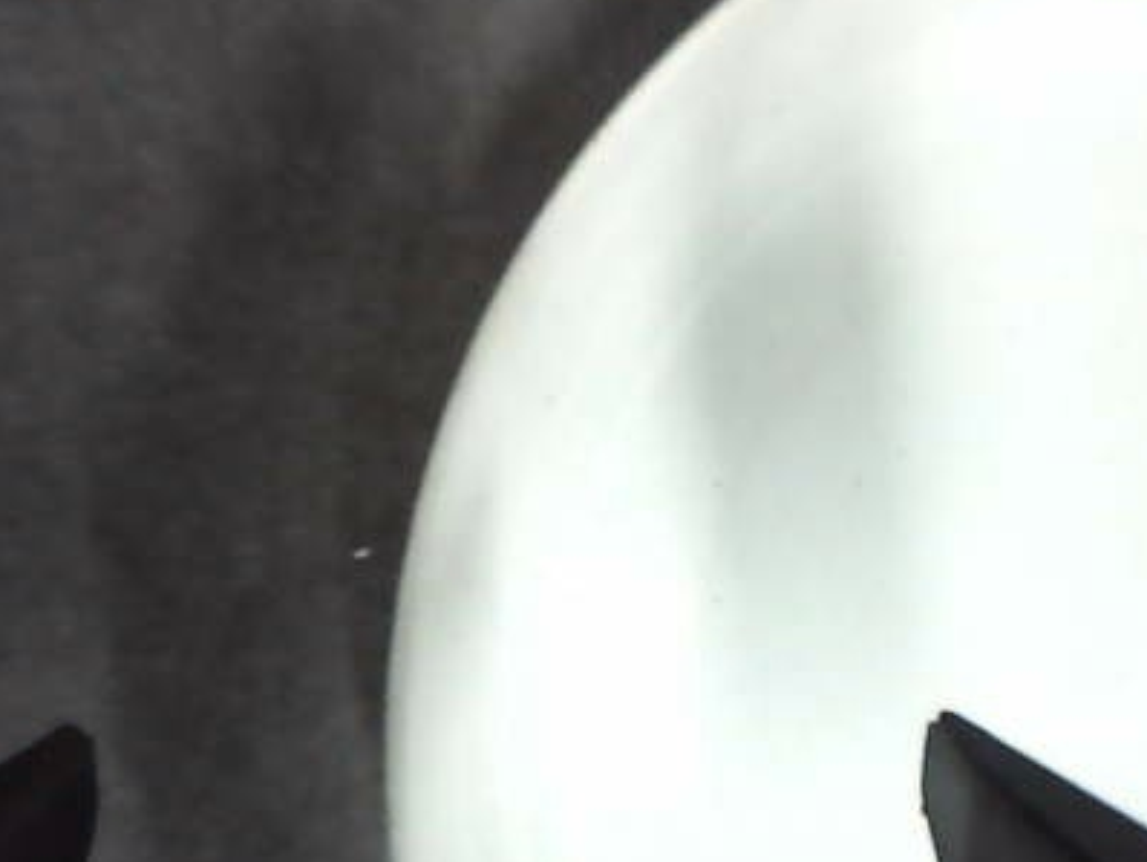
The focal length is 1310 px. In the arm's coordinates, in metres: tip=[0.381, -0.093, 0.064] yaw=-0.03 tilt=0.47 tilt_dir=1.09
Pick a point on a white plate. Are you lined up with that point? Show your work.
White plate: at (943, 356)
Spot straight below the gripper: (485, 725)
Offset right in the image ≈ 0.065 m
Offset up in the image ≈ 0.044 m
Image right, in the arm's axes = (cos(yaw), sin(yaw)) = (cos(-0.03), sin(-0.03)) = (1.000, -0.030)
Image up, in the arm's axes = (-sin(yaw), cos(yaw)) = (0.030, 1.000)
Move = offset right * image right + offset up * image up = 0.065 * (1.000, -0.030) + 0.044 * (0.030, 1.000) = (0.066, 0.042) m
New position = tip + move = (0.381, -0.093) + (0.066, 0.042) = (0.447, -0.051) m
Length of the move = sqrt(0.066^2 + 0.042^2) = 0.078 m
Lined up (within 0.02 m)? 0.078 >= 0.02, so no
